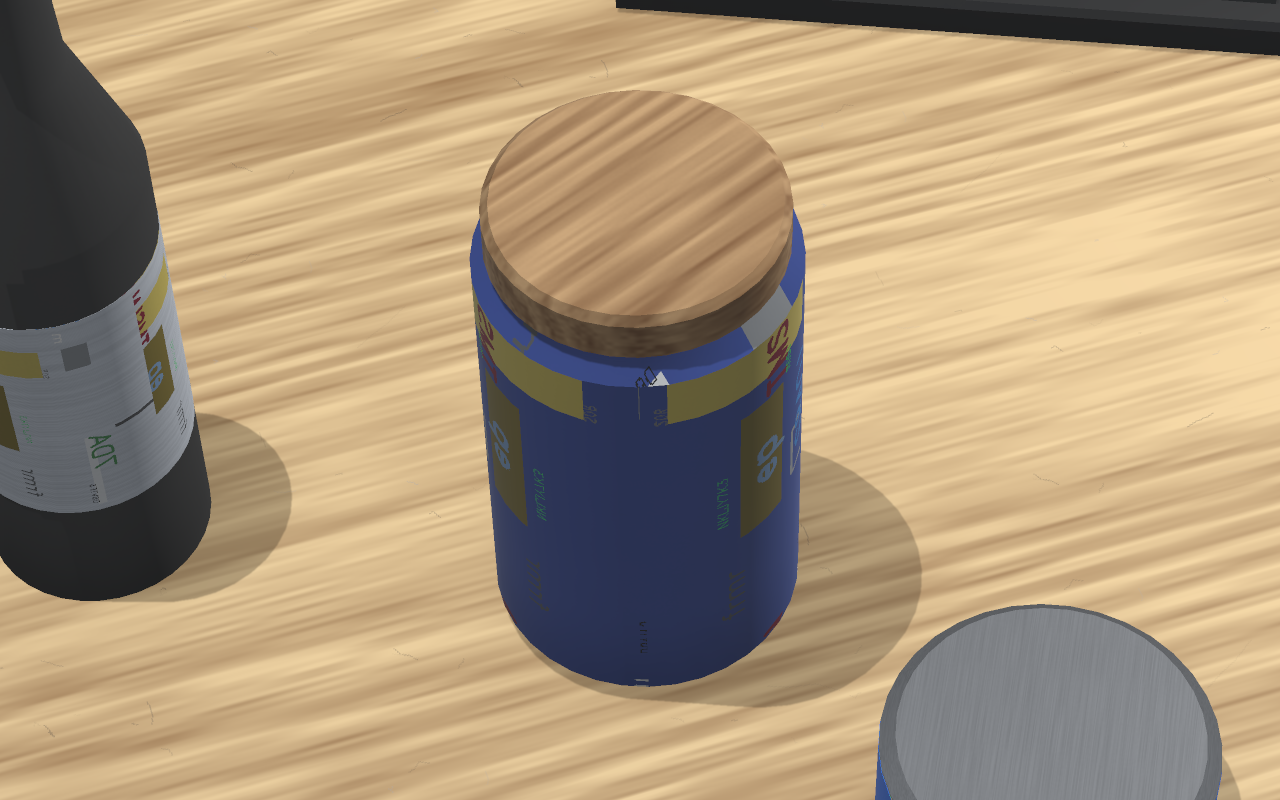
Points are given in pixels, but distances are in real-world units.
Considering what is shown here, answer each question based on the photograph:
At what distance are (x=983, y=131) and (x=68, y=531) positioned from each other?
0.985 ft

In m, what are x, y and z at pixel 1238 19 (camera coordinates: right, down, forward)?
(0.177, -0.113, 1.077)

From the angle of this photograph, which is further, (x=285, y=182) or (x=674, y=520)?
(x=285, y=182)

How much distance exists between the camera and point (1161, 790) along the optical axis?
89.0 centimetres

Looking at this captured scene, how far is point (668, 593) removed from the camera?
913mm

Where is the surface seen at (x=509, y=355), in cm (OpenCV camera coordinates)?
(-3.1, -1.0, 85.9)

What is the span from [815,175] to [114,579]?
0.791ft

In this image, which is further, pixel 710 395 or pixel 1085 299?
pixel 1085 299

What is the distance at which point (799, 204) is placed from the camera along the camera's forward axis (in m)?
1.055

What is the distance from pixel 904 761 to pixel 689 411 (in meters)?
0.109

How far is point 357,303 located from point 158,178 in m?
0.078

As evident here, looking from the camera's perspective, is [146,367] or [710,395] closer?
[710,395]

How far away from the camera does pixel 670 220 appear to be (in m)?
0.851

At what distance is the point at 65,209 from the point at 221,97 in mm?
230

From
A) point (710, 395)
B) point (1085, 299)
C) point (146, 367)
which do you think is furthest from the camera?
point (1085, 299)

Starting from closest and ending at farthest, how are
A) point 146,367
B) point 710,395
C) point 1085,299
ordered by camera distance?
point 710,395 → point 146,367 → point 1085,299

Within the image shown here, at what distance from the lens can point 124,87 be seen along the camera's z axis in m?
1.088

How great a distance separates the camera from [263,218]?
1.055 m

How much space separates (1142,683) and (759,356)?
0.137 m

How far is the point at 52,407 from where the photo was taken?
907 millimetres

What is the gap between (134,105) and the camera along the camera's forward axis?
1.084 m

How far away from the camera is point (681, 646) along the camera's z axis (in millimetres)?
933

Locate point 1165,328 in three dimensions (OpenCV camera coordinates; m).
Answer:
(0.148, -0.020, 1.024)
